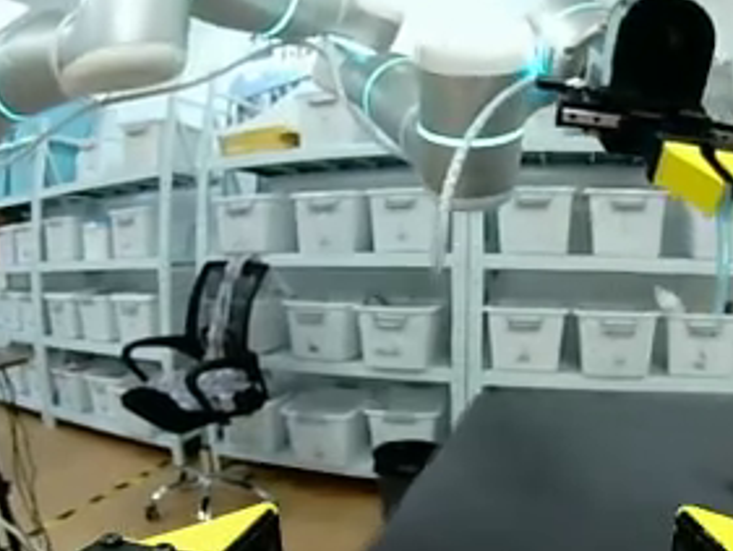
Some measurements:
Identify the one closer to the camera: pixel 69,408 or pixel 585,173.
pixel 585,173

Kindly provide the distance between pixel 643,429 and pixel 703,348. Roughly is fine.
approximately 4 ft

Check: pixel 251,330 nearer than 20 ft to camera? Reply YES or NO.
YES

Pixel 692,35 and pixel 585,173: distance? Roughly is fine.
approximately 7 ft

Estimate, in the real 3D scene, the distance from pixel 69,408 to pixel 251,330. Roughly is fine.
approximately 5 ft

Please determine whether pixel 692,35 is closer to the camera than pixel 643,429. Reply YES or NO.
YES

